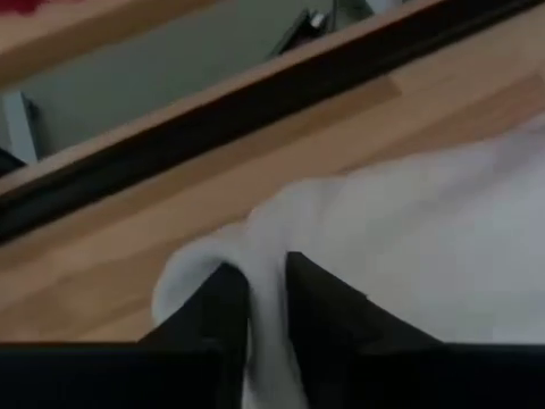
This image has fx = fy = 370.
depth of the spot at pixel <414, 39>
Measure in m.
The depth is 0.239 meters.

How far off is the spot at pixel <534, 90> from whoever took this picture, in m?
It's 0.233 meters away.

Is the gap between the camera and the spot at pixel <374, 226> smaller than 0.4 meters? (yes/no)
yes

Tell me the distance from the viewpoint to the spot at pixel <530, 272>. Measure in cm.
Maybe 18.9 centimeters.

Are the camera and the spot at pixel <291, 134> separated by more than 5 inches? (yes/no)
yes

